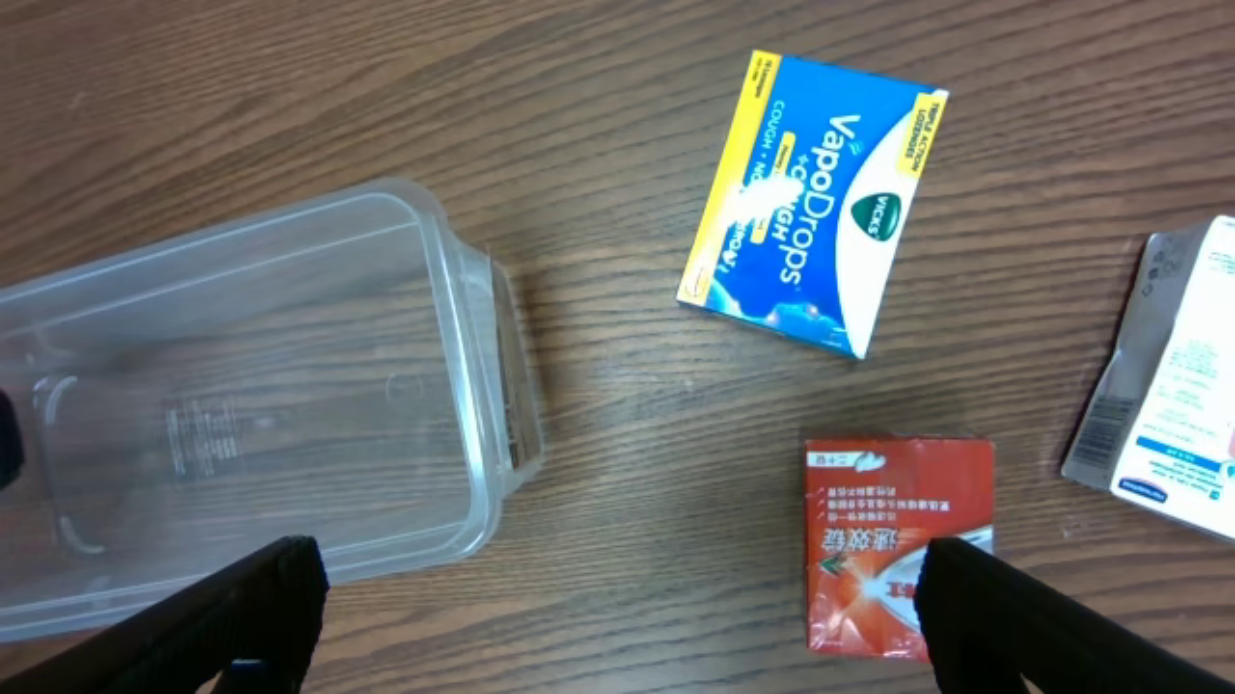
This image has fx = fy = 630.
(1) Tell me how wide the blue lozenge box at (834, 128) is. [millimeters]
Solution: 79 millimeters.
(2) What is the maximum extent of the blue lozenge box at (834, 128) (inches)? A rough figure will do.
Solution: 4 inches.
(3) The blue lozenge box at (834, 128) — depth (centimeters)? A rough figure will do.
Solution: 26 centimeters.
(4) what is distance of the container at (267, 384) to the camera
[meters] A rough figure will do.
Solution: 0.34 meters.
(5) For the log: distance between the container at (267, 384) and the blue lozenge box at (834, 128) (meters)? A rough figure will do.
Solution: 0.31 meters.
